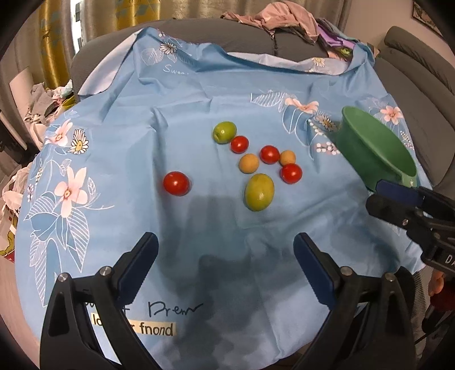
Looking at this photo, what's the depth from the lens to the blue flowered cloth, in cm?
About 31 centimeters
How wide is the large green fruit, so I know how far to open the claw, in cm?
About 3 centimeters
